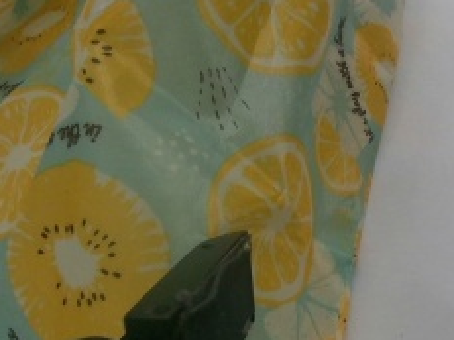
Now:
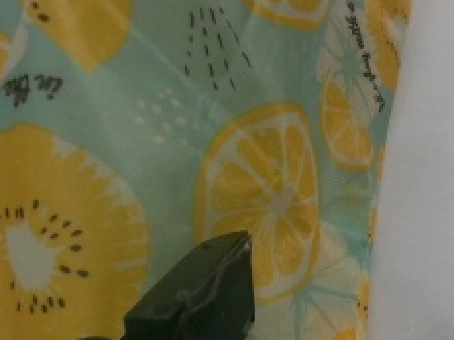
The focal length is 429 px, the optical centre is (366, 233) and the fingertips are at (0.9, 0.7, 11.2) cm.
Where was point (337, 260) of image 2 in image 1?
[326, 275]
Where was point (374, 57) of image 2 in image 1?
[363, 96]
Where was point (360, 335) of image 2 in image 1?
out of view
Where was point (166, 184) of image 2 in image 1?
[181, 202]
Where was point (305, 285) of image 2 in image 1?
[302, 295]
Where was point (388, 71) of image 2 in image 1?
[377, 107]
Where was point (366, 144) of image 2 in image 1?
[355, 171]
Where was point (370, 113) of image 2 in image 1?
[359, 144]
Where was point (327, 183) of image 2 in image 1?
[320, 205]
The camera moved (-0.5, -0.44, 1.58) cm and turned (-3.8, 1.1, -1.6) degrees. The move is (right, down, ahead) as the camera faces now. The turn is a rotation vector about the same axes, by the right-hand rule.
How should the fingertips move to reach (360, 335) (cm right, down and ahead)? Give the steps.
In image 1: out of view, so can't triangulate
Estimated depth ≈ 13.1 cm
Right of the camera = (x − centre x) × depth / focal length = (360 − 366) × 13.1 / 429 = -0.2 cm
Down from the camera = (y − centre y) × depth / focal length = (335 − 233) × 13.1 / 429 = 3.1 cm
Offset = (right, down, depth) − fingertips = (-0.2, 3.1, 13.1) − (0.9, 0.7, 11.2) = (-1.1, 2.4, 1.9) cm
Would closing now pinch that exact spot? no
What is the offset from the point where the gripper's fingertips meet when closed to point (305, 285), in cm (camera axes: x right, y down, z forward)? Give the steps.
In image 1: (302, 295)
Lens distortion: small
Without the rotation = (302, 295) rotated by (3.8, -1.1, 1.6) degrees = (293, 264)
Parallax in y = 264 − 285 = -21 px
Pixels from centre = 264 − 233 = 31 px
Depth = (focal length × move down − pixels from centre × move ahead) / parallax = (429 × (-0.44) − 31 × 1.58) / (-21) = (-188.76 − 48.98) / (-21) = -237.74 / (-21) = 11.3 cm
Right of the camera = (x − centre x) × depth / focal length = (305 − 366) × 11.3 / 429 = -1.6 cm
Down from the camera = (y − centre y) × depth / focal length = (285 − 233) × 11.3 / 429 = 1.4 cm
Offset = (right, down, depth) − fingertips = (-1.6, 1.4, 11.3) − (0.9, 0.7, 11.2) = (-2.5, 0.7, 0.1) cm
Would closing now pinch that exact spot? maybe
